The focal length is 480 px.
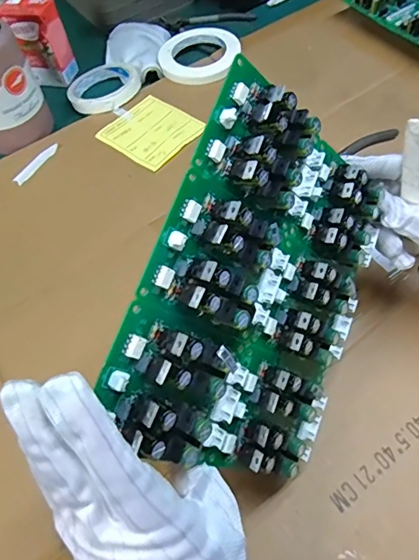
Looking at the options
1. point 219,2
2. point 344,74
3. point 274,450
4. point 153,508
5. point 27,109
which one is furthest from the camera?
point 219,2

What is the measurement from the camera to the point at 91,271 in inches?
18.30

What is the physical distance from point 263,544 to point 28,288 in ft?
0.973

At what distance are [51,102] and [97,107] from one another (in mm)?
96

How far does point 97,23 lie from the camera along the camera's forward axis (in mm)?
716

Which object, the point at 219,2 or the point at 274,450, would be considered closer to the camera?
the point at 274,450

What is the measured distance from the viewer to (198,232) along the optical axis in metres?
0.243

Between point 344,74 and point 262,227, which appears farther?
point 344,74

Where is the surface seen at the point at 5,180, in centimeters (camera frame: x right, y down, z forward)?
(-23.3, -11.5, 55.1)

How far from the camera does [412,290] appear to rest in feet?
1.380

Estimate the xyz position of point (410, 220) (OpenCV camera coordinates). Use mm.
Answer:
(145, -43, 333)

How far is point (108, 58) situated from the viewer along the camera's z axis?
0.642 meters

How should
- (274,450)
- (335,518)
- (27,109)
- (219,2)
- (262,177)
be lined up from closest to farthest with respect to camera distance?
(262,177) → (274,450) → (335,518) → (27,109) → (219,2)

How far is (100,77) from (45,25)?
9.1cm

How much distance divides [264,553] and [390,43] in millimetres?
612

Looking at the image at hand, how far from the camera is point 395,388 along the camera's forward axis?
0.380 metres

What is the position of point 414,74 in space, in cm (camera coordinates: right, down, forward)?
(26.9, -26.7, 58.0)

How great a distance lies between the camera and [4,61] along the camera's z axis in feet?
1.651

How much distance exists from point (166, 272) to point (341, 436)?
21.5cm

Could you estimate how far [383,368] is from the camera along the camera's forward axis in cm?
39.0

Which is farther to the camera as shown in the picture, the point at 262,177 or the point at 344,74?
the point at 344,74

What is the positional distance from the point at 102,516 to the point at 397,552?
212 mm

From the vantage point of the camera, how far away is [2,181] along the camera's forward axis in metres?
0.552
